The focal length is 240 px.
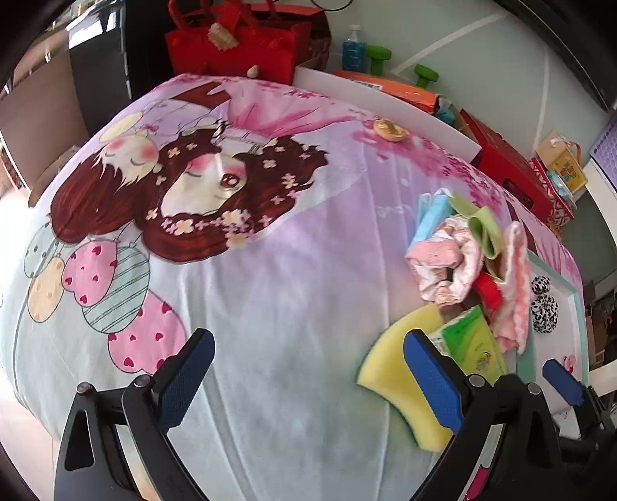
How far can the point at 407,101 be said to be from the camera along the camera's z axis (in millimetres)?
349

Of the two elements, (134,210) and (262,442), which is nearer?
(262,442)

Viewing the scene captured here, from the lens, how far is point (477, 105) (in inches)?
18.56

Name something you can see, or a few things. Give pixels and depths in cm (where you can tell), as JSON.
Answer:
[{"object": "sponge", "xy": [401, 378], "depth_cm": 12.3}, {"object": "blue bottle", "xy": [353, 46]}]

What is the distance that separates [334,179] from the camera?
234 millimetres

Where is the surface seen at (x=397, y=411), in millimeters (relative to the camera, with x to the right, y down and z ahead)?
(65, 106, 140)

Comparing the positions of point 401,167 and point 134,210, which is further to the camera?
point 401,167

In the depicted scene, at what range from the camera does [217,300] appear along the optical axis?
0.507 ft

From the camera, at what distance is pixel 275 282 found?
0.17m

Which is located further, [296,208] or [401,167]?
[401,167]

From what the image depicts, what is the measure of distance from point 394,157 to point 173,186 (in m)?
0.27

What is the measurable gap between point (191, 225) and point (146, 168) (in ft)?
0.32

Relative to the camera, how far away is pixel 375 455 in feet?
0.40

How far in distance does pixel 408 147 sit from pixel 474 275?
0.26 metres

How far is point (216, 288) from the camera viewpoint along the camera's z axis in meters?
0.16

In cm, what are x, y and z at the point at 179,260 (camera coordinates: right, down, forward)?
(-9.6, -0.4, 16.1)

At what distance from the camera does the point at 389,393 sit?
122 mm
